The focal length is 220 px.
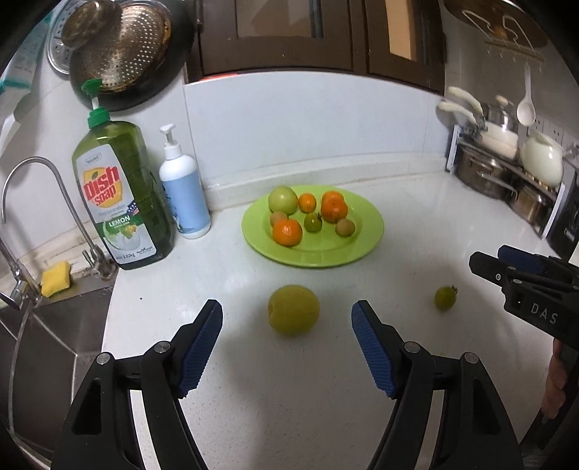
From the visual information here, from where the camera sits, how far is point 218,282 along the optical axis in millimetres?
273

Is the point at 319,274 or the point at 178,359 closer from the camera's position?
the point at 178,359

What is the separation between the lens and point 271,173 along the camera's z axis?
1.385 ft

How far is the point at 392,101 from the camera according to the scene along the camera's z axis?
397mm

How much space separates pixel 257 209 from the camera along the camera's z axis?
37.1cm

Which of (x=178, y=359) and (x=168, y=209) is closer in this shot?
(x=178, y=359)

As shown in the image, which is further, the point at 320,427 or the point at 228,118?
the point at 228,118

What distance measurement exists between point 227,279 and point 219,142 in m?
0.243

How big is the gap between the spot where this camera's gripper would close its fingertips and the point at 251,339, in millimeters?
106

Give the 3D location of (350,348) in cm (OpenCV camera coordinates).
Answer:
(6.2, 10.0, 19.5)

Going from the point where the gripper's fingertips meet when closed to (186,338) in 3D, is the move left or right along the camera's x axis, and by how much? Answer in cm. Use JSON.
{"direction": "left", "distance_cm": 4.1}

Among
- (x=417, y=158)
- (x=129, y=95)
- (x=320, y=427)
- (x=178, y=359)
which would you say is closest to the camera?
(x=178, y=359)

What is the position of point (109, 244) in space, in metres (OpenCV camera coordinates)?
(-0.264, -0.002, 0.253)

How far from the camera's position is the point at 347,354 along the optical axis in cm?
19.1

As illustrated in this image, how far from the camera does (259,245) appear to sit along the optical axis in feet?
0.971

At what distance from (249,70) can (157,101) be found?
19.0 cm

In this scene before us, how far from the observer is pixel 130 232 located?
25.7 cm

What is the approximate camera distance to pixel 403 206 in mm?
397

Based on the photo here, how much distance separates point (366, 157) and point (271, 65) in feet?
0.977

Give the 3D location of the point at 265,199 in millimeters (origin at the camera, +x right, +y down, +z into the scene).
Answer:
(-38, -83, 392)

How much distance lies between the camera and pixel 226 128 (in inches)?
13.46

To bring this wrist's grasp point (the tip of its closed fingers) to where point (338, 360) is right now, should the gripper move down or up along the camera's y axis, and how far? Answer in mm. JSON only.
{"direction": "down", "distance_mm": 74}

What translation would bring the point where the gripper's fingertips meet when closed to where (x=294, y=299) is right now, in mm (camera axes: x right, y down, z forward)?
(7, 13, 63)

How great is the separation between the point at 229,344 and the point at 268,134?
13.80 inches

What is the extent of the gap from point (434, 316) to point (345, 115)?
0.403 metres

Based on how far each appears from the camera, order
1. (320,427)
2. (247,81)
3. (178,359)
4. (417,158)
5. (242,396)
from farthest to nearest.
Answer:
(417,158) > (247,81) > (242,396) > (320,427) > (178,359)

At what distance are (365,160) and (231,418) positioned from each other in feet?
1.732
